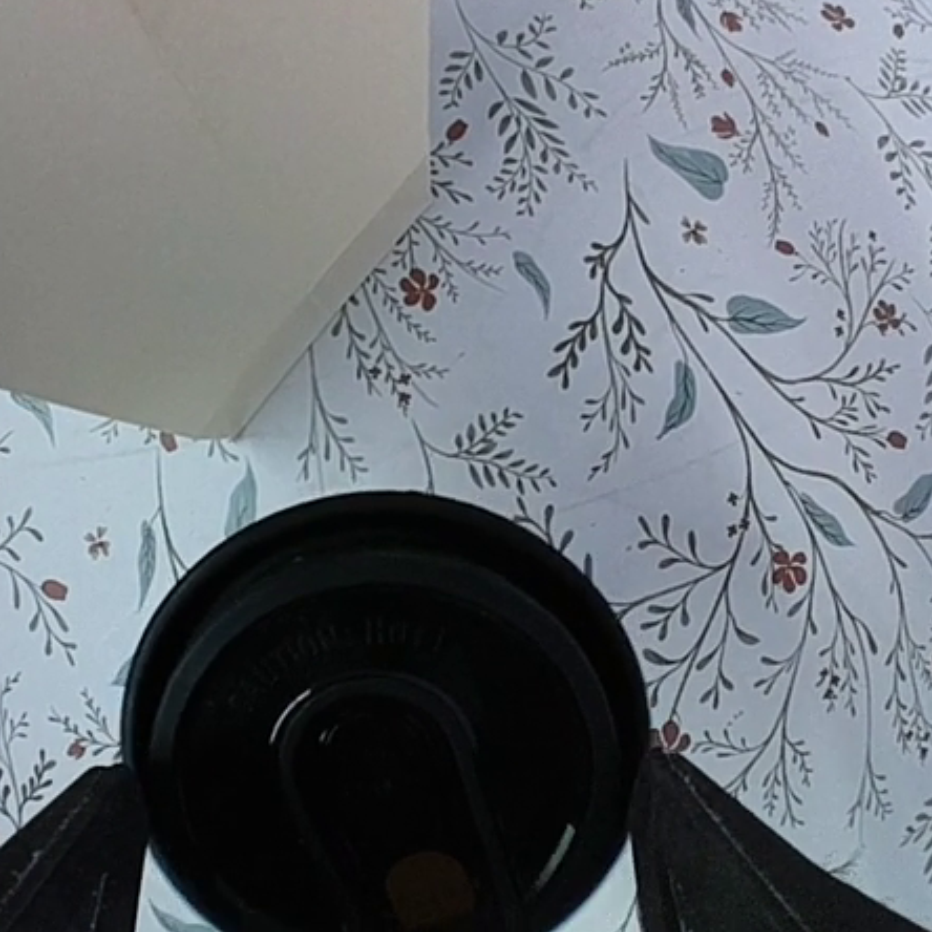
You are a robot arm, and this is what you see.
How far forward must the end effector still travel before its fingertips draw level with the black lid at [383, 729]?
0.017 m

